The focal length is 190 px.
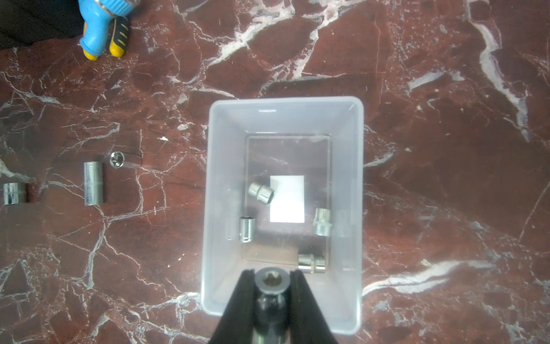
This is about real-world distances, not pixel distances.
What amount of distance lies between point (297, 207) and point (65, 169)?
0.299 metres

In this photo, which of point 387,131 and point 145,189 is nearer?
point 387,131

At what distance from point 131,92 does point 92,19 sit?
7.7 centimetres

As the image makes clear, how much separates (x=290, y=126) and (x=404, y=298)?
0.614 ft

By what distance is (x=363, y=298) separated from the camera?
189mm

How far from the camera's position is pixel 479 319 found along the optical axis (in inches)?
6.85

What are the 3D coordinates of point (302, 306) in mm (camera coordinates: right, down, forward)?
(12, 46, 69)

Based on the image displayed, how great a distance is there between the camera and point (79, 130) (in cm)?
25.0

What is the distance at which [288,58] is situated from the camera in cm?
21.4

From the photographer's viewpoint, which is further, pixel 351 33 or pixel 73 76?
pixel 73 76

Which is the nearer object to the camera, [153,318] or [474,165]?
[474,165]

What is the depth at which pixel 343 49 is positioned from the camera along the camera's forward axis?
8.09 inches

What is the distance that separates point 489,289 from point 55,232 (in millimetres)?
478

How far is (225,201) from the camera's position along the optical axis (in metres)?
0.167

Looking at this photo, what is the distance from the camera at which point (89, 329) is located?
9.11 inches

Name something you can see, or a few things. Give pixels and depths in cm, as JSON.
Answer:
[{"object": "translucent storage box", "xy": [223, 179], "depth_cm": 16.3}, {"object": "dark-bodied socket", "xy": [272, 281], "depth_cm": 7.9}]

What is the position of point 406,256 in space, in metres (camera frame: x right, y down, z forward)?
(0.132, 0.078, 0.186)

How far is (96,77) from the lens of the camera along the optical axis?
250mm
